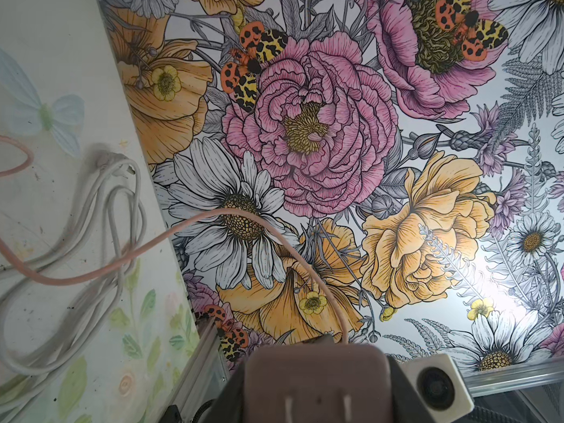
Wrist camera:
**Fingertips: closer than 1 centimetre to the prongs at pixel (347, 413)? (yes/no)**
No.

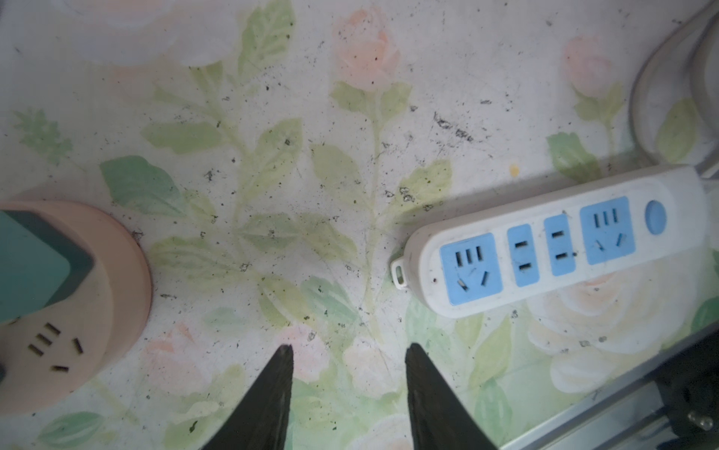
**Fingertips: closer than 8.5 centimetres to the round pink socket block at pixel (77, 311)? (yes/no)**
No.

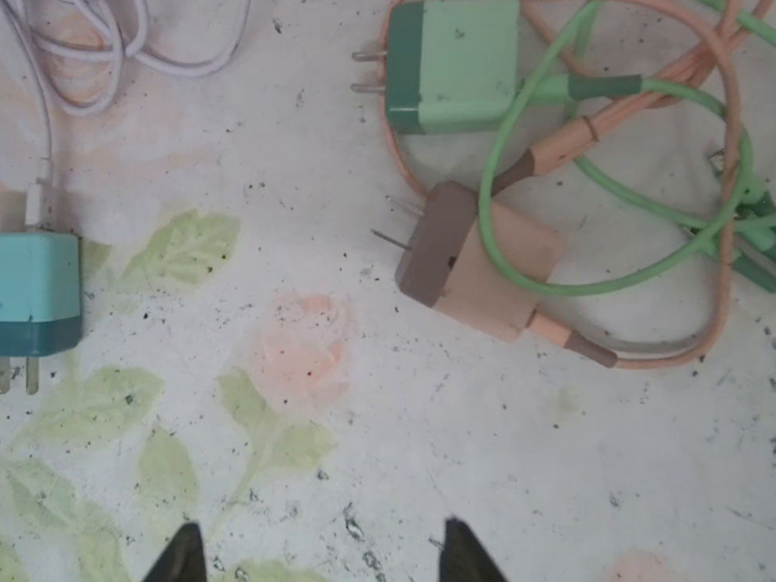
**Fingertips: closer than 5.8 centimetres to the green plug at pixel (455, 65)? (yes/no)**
No.

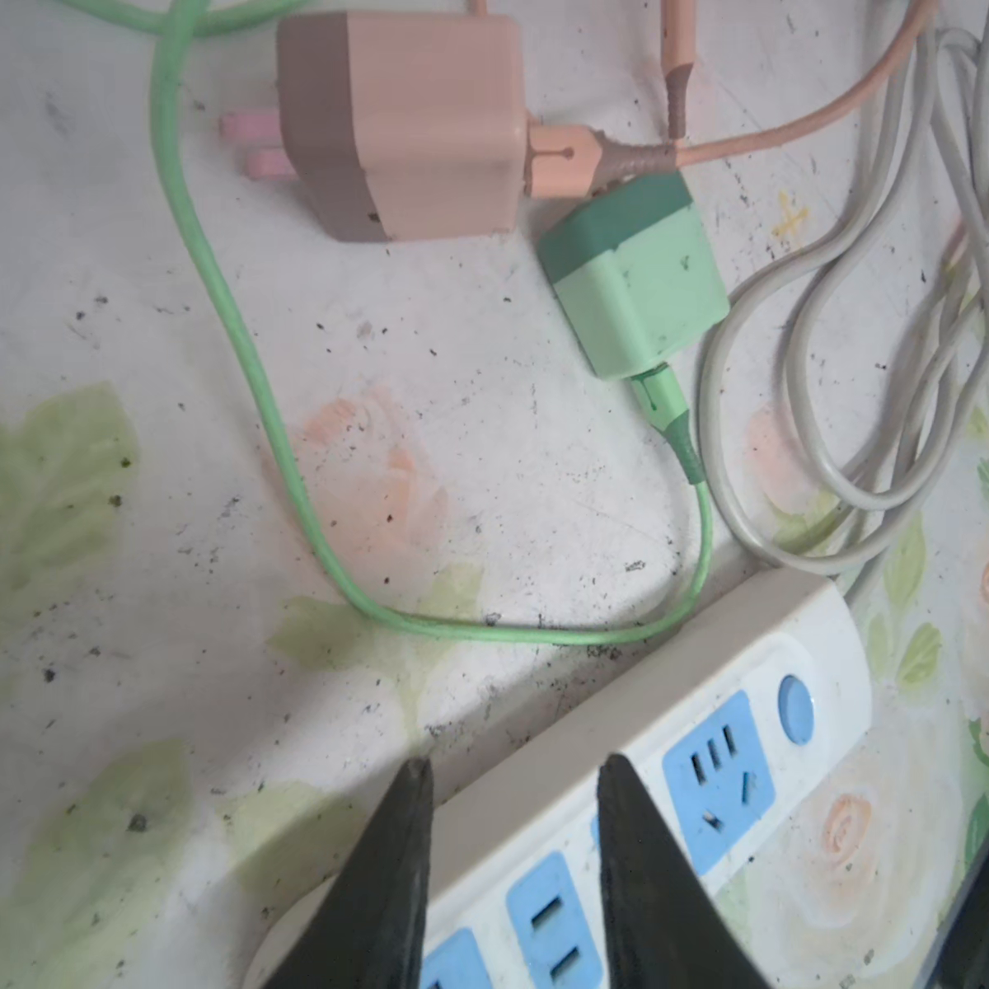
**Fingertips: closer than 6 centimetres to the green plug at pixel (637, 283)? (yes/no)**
No.

